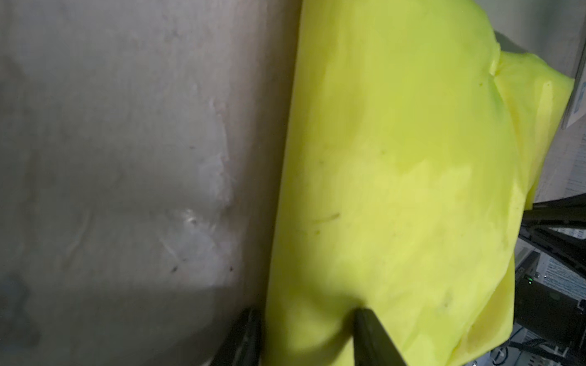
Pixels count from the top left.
The surface at 346,309 or the surface at 73,274: which one is nearer the camera? Use a full sentence.
Between the surface at 73,274 and the surface at 346,309, the nearer to the camera turns out to be the surface at 73,274.
The surface at 359,289 or the surface at 176,95: which one is nearer the camera? Use a full sentence.
Between the surface at 176,95 and the surface at 359,289, the nearer to the camera turns out to be the surface at 176,95.
Please give distance of the surface at 296,340 from the surface at 346,309. In mm, please. Use a full sentence.
The direct distance between the surface at 296,340 and the surface at 346,309 works out to 18 millimeters.
Distance of the surface at 296,230 from camera < 53 millimeters? (yes/no)
No
